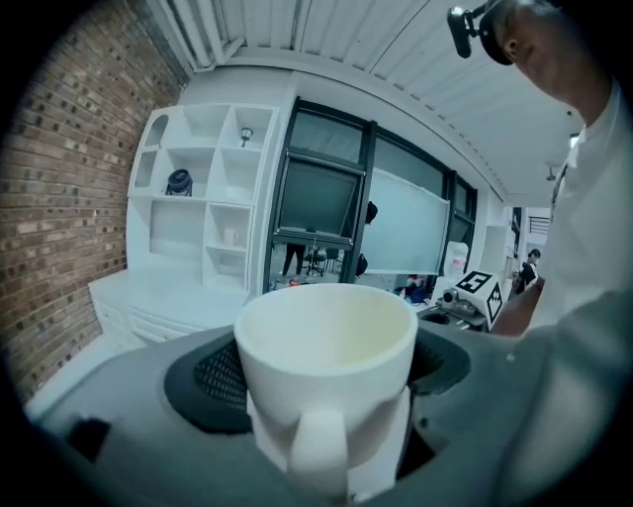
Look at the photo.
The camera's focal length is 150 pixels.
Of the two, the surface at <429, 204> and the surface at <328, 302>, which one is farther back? the surface at <429, 204>
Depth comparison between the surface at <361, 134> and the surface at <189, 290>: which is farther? the surface at <361, 134>
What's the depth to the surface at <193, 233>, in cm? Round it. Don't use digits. ninety-five centimetres
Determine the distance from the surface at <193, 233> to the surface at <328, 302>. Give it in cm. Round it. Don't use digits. one hundred thirty centimetres
